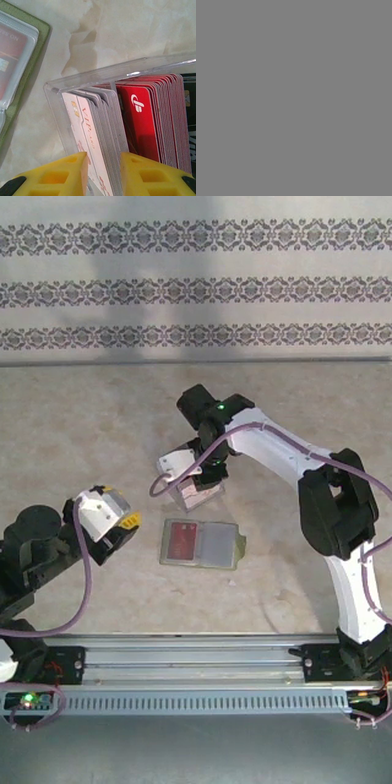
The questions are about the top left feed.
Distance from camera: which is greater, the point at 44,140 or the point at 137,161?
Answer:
The point at 44,140.
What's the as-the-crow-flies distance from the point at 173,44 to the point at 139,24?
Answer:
3.7 centimetres.
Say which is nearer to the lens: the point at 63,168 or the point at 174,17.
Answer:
The point at 63,168.
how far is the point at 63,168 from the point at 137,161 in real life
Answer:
3.6 centimetres.
